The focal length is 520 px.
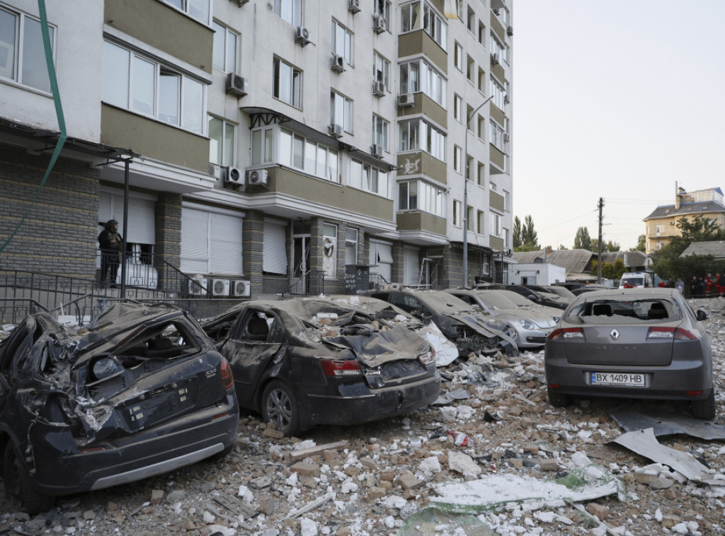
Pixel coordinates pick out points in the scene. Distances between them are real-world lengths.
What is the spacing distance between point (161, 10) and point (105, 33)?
6.24 ft

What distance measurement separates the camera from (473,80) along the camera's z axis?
32.3m

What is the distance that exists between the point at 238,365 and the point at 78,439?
2.54 meters

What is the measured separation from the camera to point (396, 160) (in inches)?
1008

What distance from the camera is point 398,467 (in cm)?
477

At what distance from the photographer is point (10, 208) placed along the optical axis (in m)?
10.4

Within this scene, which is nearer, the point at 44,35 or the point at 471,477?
the point at 471,477

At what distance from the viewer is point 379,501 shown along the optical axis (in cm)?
403

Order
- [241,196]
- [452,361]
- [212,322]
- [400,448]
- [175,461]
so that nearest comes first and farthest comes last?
[175,461] → [400,448] → [212,322] → [452,361] → [241,196]

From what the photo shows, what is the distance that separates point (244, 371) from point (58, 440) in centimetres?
252

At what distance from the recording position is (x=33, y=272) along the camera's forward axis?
33.2 feet

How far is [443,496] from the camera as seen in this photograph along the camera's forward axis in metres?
4.00

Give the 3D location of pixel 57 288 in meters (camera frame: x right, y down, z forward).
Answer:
(-6.33, 0.43, 10.75)

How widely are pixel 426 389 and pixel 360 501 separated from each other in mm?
1971

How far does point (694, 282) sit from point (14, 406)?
152 feet

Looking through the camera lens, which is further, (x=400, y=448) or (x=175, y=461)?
(x=400, y=448)

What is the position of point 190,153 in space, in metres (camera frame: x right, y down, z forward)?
(-4.52, -3.03, 13.64)

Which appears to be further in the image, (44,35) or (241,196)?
(241,196)

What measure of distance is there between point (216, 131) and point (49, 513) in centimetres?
1414

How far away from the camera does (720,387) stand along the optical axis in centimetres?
736

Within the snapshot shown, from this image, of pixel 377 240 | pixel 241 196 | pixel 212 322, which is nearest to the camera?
pixel 212 322

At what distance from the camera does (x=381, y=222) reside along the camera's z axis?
22.6 meters

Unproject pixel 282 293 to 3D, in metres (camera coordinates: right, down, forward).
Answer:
(-2.83, 0.91, 18.20)
